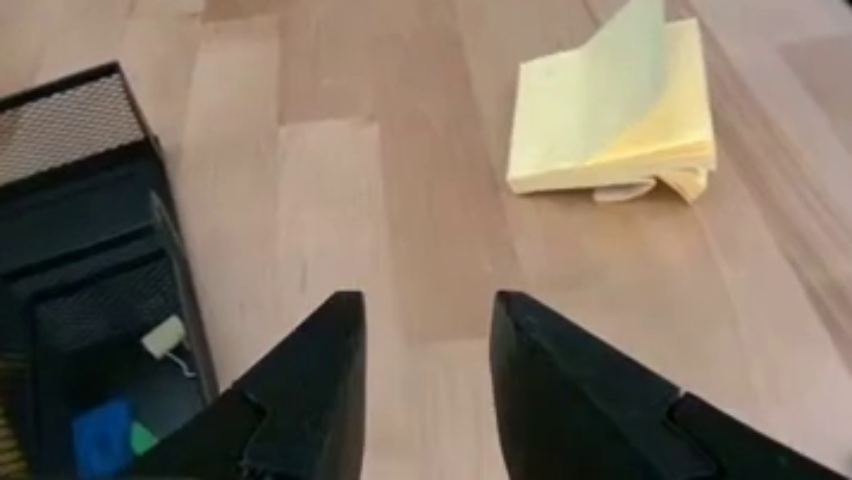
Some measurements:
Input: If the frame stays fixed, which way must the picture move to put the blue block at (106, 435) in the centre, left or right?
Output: right
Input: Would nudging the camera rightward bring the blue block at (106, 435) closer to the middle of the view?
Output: no
